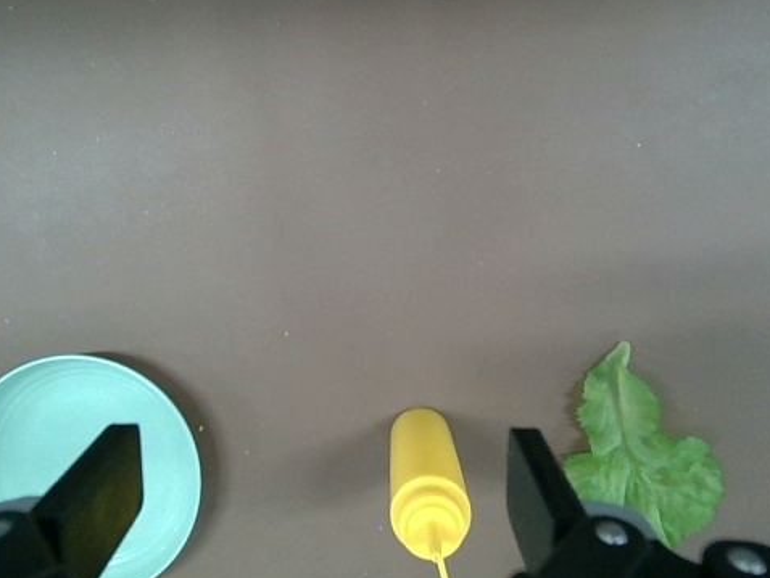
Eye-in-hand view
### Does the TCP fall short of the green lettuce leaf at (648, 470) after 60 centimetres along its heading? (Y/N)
N.

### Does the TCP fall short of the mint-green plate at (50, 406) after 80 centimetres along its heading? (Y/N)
N.

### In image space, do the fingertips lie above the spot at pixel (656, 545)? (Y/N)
Y.

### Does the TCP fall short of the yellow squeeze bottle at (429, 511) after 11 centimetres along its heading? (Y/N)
Y.

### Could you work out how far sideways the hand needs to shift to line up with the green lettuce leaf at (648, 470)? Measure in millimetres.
230 millimetres right.

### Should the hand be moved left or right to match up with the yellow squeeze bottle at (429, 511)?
Right.

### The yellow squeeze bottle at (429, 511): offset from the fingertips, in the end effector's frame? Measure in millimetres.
45 millimetres right / 129 millimetres down / 174 millimetres forward.

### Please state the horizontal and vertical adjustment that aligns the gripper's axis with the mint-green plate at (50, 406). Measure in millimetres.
248 millimetres left / 135 millimetres down.

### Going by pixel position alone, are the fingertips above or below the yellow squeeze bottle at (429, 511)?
Above.

